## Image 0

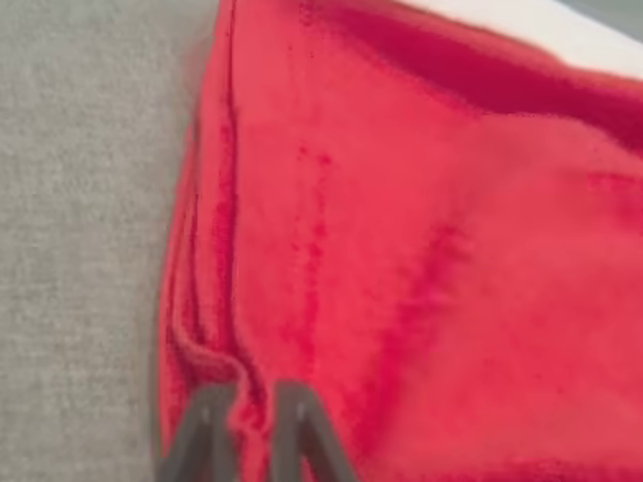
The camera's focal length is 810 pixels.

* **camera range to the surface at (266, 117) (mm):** 152
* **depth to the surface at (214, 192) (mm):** 134
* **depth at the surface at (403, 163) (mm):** 161
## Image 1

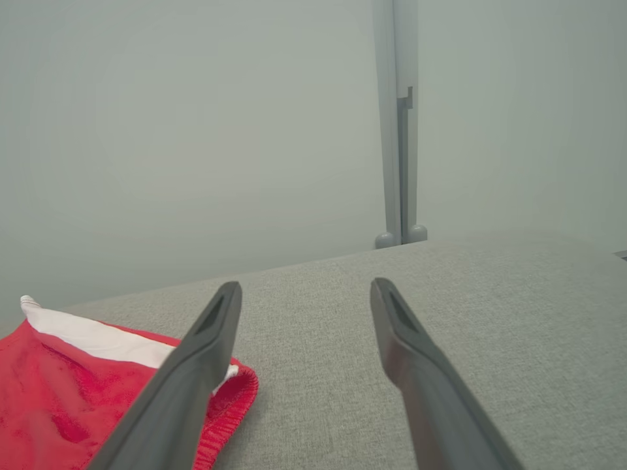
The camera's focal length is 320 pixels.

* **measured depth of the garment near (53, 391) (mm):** 241
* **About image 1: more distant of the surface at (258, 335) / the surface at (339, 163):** surface at (339, 163)
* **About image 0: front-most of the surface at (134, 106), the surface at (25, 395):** surface at (25, 395)
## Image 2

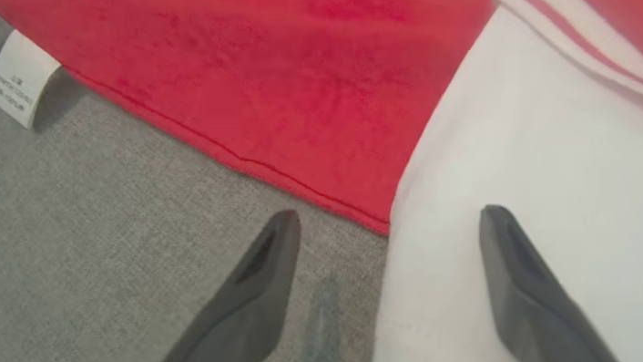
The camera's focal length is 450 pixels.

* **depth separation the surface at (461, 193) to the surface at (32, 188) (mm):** 69
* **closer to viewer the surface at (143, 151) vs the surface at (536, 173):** surface at (536, 173)
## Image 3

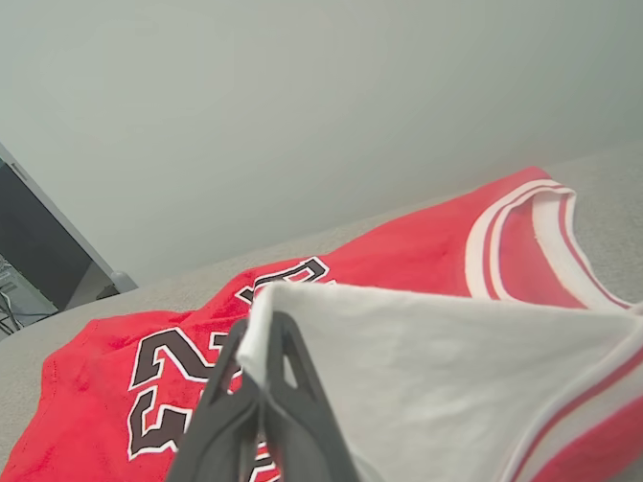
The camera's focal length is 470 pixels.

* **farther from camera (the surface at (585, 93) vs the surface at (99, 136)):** surface at (99, 136)
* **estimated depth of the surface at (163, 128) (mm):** 648
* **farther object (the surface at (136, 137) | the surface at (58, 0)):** surface at (136, 137)
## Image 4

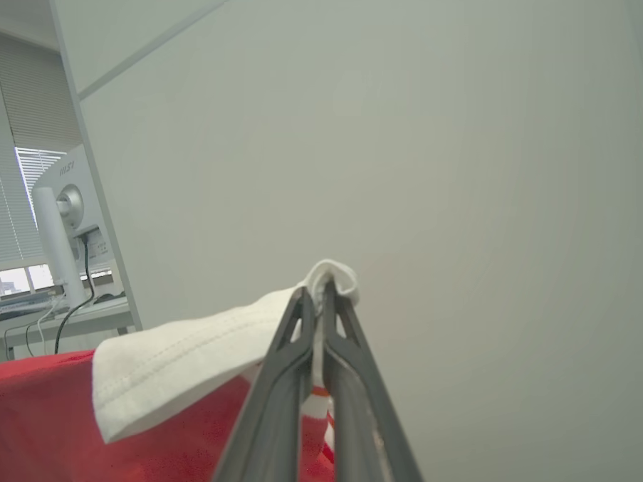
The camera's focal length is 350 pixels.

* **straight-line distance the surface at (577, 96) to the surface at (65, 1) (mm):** 905
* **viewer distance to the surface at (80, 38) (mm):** 661
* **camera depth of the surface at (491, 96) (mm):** 453
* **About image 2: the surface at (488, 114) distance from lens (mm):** 120
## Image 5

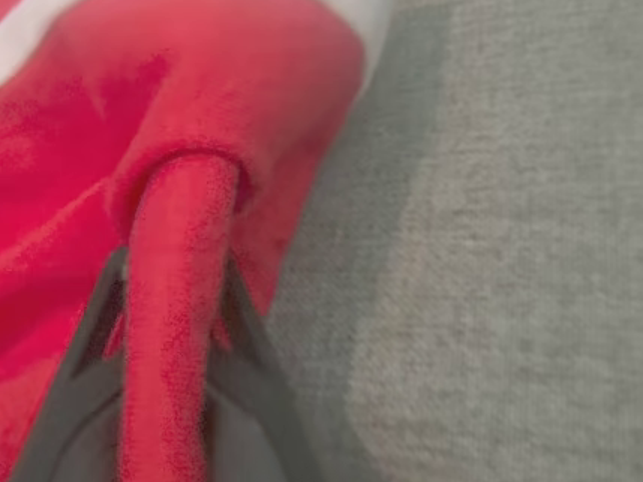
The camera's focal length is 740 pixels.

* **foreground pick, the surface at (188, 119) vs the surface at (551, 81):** surface at (188, 119)
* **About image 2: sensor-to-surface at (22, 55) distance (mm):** 188
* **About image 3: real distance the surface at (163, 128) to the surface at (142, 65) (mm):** 91
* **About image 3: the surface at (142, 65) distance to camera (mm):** 593
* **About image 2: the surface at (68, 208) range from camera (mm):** 172
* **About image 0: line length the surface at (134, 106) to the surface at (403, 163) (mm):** 55
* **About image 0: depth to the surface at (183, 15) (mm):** 199
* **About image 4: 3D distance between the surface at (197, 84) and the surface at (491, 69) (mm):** 456
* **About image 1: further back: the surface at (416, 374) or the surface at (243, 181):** surface at (243, 181)
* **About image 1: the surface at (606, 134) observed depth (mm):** 590
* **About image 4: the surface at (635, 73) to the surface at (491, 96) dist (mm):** 156
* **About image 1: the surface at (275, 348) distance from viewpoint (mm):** 252
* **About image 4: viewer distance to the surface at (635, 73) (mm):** 396
